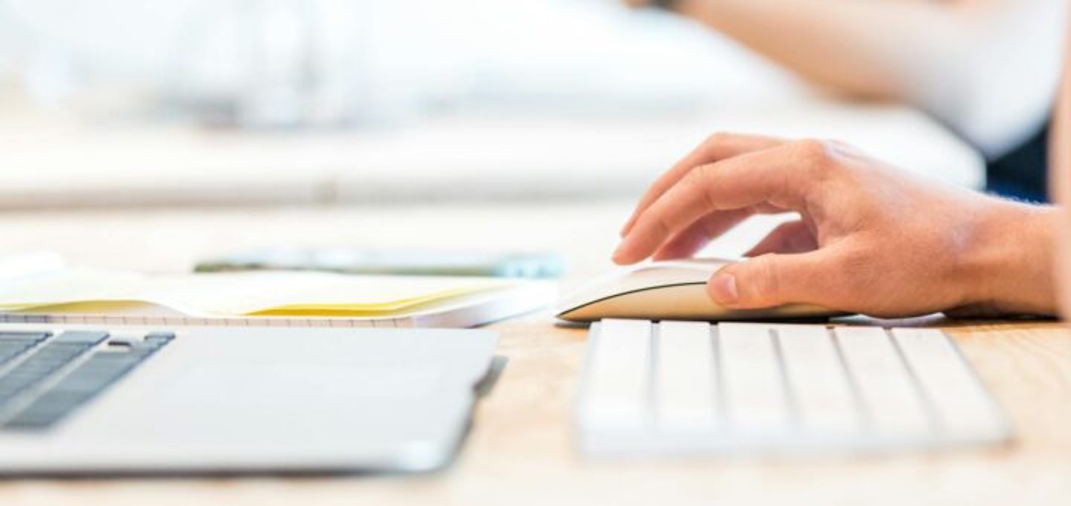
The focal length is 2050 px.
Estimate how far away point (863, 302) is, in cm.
70.3
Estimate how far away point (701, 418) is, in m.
0.573
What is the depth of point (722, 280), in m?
0.705
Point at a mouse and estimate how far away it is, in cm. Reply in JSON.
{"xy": [668, 298], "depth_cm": 71.3}
